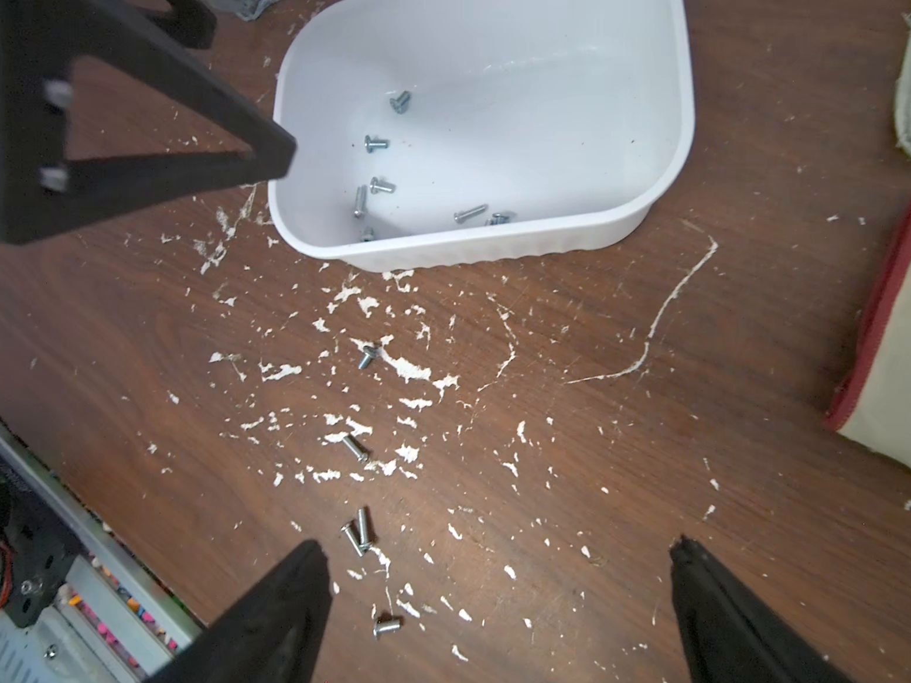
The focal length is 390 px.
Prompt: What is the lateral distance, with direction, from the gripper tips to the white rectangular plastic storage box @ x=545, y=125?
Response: right 3.2 centimeters

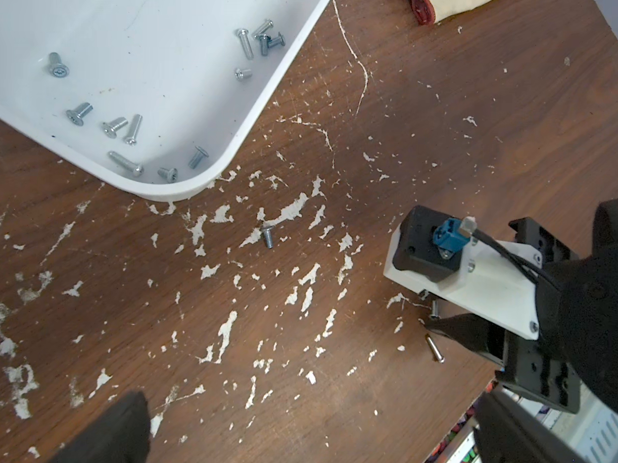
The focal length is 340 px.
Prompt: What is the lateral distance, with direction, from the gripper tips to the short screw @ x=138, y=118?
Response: left 12.4 centimeters

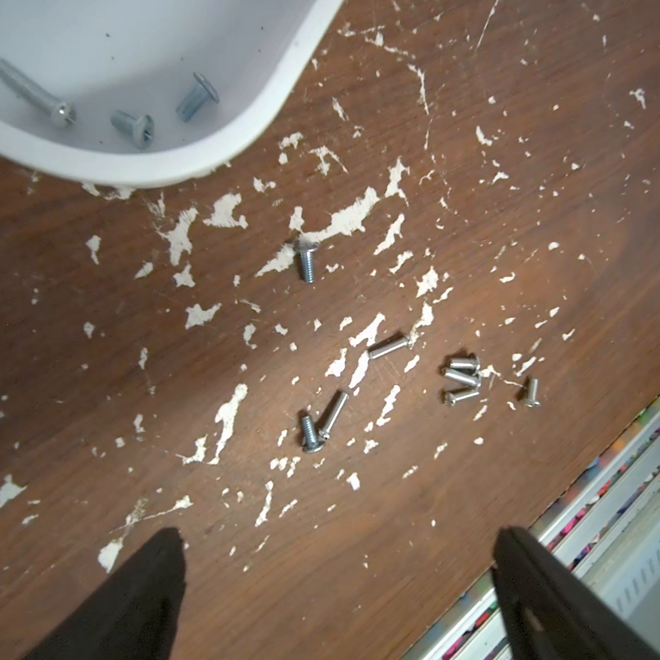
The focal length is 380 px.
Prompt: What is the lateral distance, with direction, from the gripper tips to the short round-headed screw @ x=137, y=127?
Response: left 7.1 centimeters

